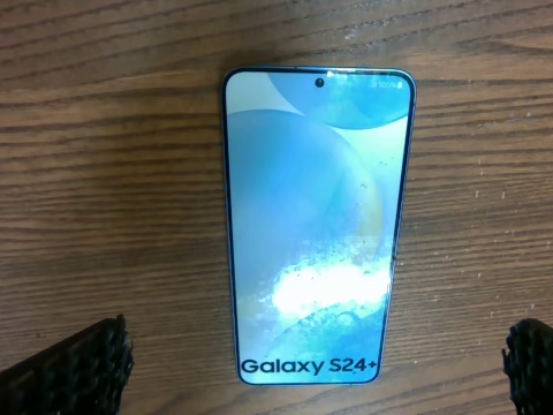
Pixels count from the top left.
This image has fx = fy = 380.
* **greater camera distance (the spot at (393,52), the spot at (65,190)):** the spot at (65,190)
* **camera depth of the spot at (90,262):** 7.1 inches
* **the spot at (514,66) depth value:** 5.7 inches
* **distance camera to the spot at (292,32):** 5.6 inches
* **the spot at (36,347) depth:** 7.8 inches
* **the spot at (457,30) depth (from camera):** 5.5 inches
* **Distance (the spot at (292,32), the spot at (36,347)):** 7.7 inches
